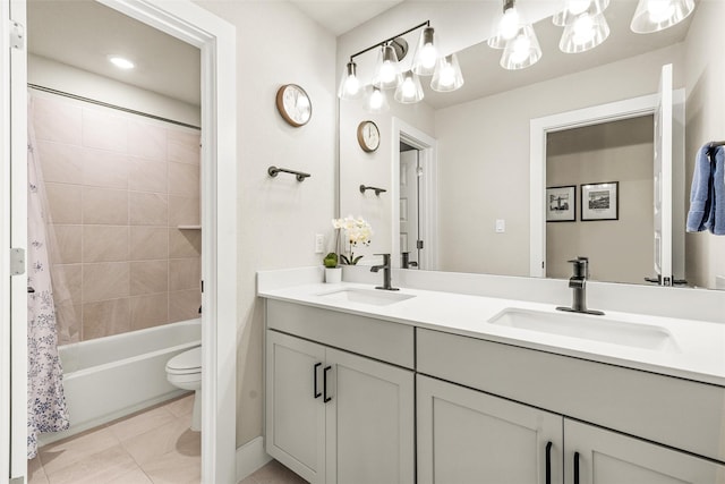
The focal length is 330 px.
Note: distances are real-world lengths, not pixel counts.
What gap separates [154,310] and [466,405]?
2.74 meters

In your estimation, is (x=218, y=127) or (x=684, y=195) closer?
(x=684, y=195)

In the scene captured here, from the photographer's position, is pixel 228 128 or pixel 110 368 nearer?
pixel 228 128

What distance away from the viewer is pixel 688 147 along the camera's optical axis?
3.70 ft

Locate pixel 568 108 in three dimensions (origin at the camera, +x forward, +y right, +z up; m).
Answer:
(1.36, 0.84, 0.55)

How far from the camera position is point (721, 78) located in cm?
104

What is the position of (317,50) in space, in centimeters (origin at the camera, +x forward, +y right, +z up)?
(206, -28, 118)

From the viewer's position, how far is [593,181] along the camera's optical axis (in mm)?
1297

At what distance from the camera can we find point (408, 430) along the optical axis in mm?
1140

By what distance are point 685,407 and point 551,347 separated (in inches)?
10.6

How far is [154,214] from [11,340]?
1889mm

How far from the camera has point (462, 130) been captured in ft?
5.36

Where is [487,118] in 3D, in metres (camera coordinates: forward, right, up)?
(1.57, 0.59, 0.58)

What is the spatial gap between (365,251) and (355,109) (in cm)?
88

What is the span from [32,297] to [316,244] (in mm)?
1481

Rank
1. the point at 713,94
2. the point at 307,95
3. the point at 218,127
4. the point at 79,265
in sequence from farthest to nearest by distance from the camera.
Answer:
the point at 79,265 → the point at 307,95 → the point at 218,127 → the point at 713,94

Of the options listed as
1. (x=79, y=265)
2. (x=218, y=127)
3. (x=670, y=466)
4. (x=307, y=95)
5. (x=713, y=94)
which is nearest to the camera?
(x=670, y=466)

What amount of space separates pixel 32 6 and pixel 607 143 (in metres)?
2.85

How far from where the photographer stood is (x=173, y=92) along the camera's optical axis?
286 centimetres

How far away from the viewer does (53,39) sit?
207 cm

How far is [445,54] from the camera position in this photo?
65.9 inches

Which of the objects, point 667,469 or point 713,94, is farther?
point 713,94

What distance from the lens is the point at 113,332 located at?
8.39ft
